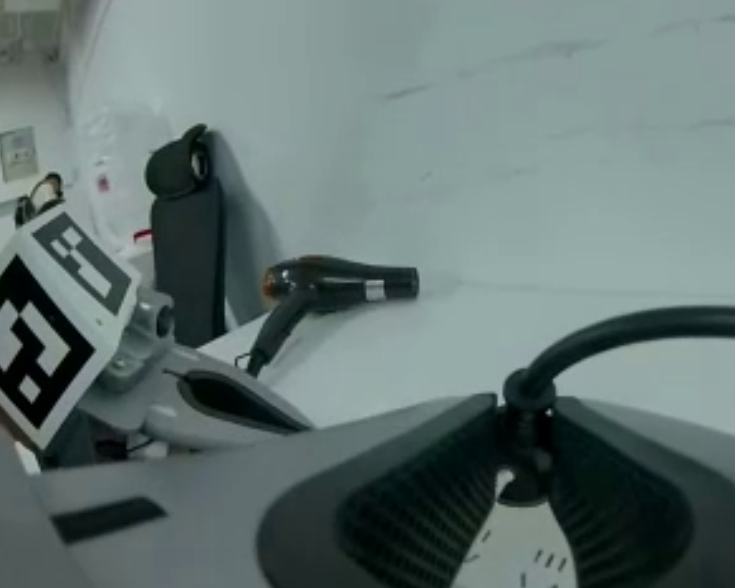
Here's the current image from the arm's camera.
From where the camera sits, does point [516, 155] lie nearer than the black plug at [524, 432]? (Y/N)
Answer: N
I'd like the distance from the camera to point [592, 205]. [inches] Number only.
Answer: 15.3
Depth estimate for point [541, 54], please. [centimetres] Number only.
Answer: 36.0
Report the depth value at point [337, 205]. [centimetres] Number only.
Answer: 75.0
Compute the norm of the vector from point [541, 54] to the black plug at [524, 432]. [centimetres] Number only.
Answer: 43.9
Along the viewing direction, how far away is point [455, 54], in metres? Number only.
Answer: 0.446
